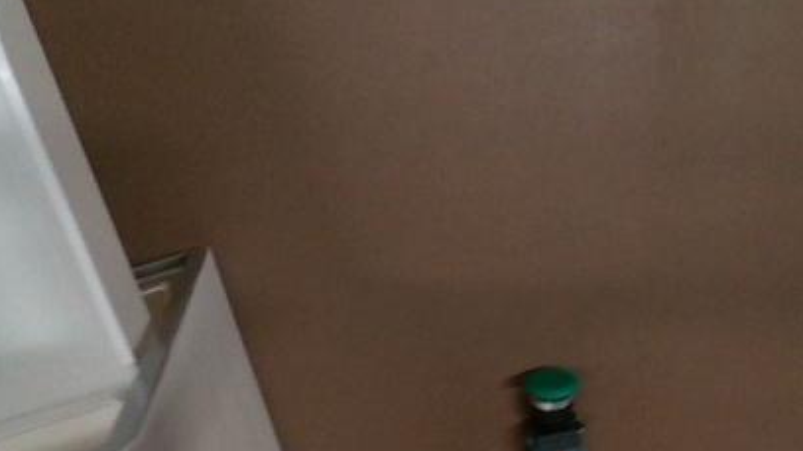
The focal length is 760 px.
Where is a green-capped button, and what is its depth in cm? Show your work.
Pixel: (550, 383)
Endpoints: (524, 384), (577, 384)
Size in pixels = 577 - 524 = 53 px
Real size ≈ 3.7 cm
Depth = focal length * real size / size in pixels = 760 * 3.7 / 53 = 53.1 cm
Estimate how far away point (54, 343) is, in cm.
34.9
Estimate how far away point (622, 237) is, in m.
0.54
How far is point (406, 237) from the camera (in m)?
0.51
